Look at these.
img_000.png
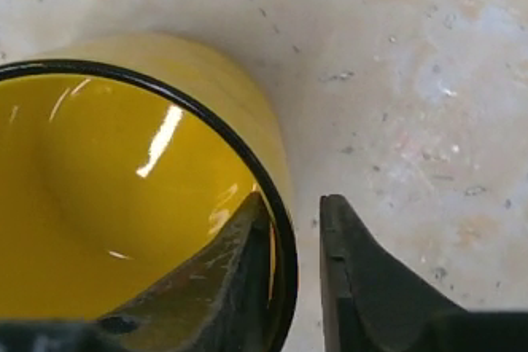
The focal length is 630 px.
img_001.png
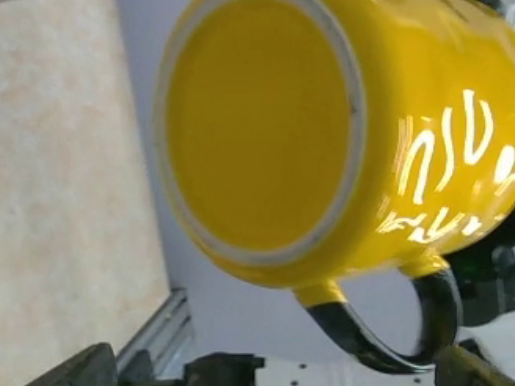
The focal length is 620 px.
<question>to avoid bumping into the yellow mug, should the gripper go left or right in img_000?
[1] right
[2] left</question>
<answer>1</answer>
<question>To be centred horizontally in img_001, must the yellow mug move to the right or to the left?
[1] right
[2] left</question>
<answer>2</answer>
